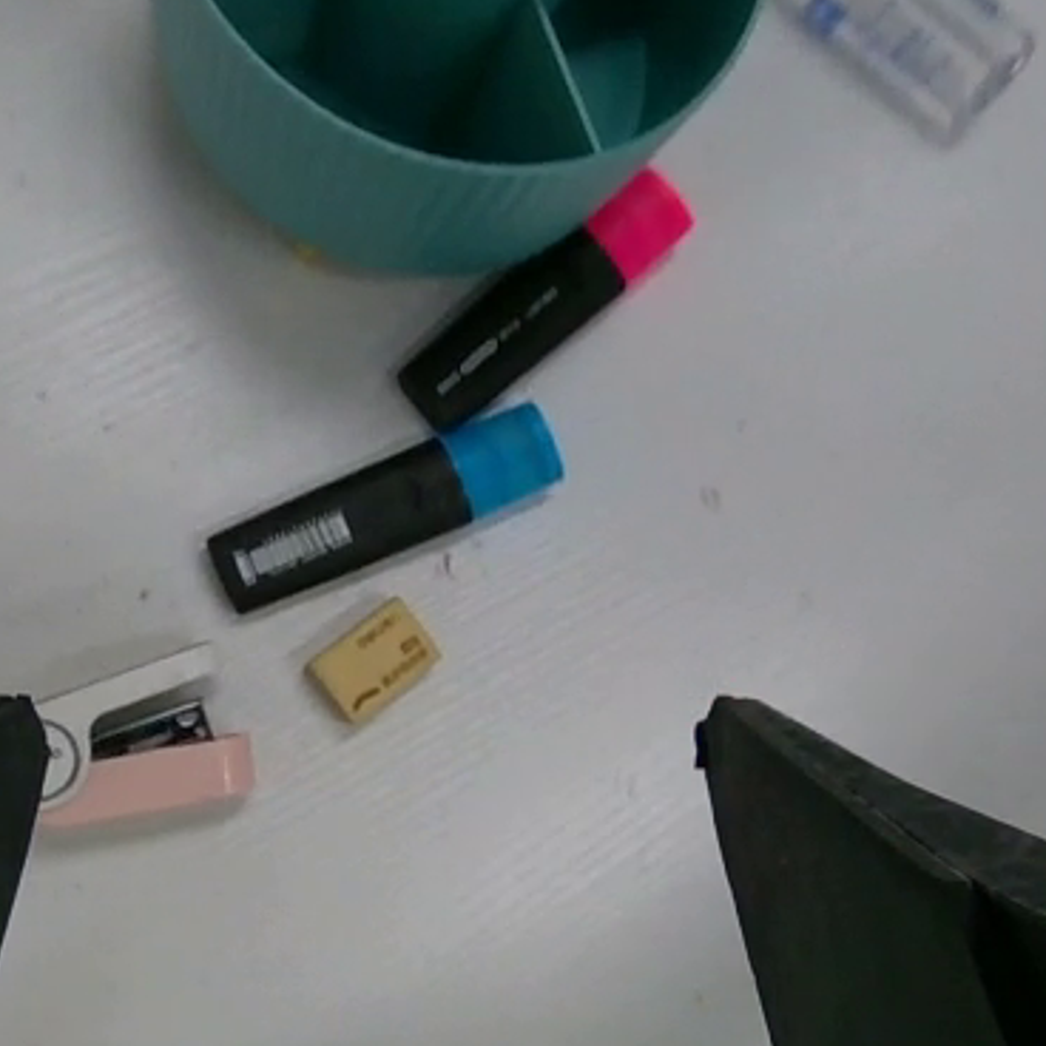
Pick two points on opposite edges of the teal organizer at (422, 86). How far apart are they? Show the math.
Physical size ≈ 13.1 cm
Edge pixels: (169, 88), (712, 88)
Size in pixels = 712 − 169 = 543 px
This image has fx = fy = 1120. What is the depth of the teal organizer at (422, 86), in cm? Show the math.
Distance from the camera = focal length × physical size ÷ size in pixels = 1120 × 13.1 ÷ 543 = 27.0 cm
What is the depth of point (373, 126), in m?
0.30
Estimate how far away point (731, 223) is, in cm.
36.0
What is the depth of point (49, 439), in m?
0.31
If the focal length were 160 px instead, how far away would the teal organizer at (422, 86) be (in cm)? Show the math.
Distance from the camera = focal length × physical size ÷ size in pixels = 160 × 13.1 ÷ 543 = 3.9 cm
